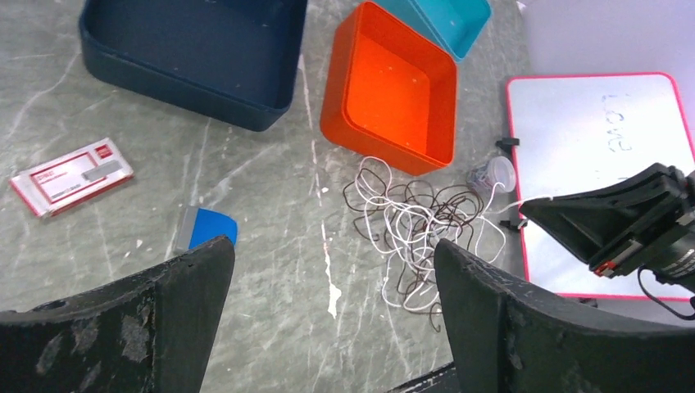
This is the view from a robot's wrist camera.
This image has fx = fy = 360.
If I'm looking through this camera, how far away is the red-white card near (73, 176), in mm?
About 285mm.
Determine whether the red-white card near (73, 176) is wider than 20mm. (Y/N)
Y.
